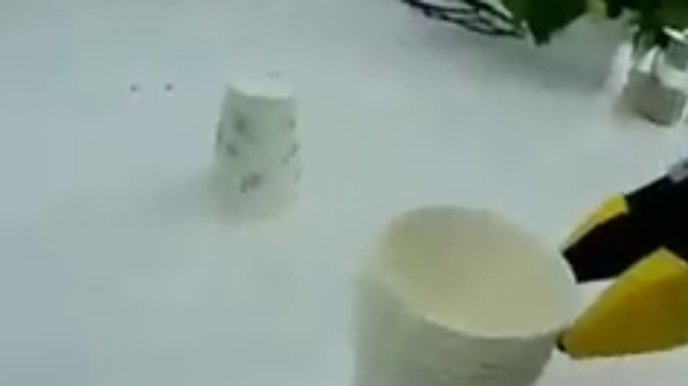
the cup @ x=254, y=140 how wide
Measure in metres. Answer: It measures about 0.053 metres.
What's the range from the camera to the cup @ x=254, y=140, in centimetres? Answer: Estimated at 38.4 centimetres.
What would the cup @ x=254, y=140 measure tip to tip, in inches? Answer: I'd put the cup @ x=254, y=140 at 3.5 inches.
